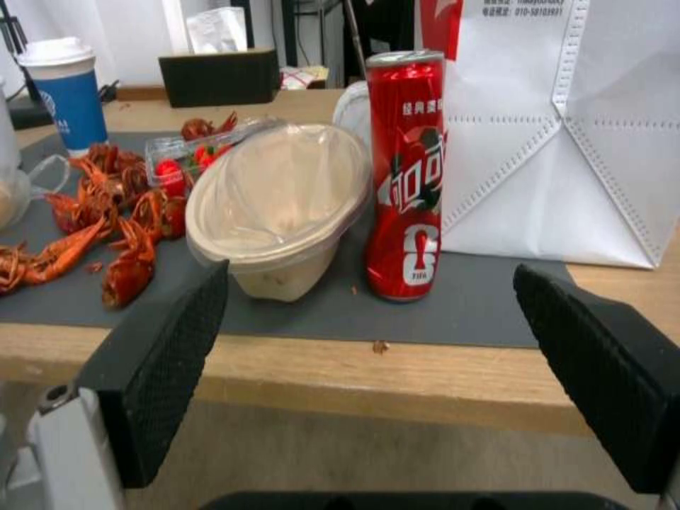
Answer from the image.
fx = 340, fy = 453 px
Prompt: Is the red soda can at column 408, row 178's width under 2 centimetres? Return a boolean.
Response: false

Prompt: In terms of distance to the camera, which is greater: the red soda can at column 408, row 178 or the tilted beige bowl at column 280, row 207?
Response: the tilted beige bowl

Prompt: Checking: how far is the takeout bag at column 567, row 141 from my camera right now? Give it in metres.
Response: around 0.274 metres

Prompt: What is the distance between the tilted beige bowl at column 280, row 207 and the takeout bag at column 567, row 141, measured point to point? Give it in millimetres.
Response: around 252 millimetres

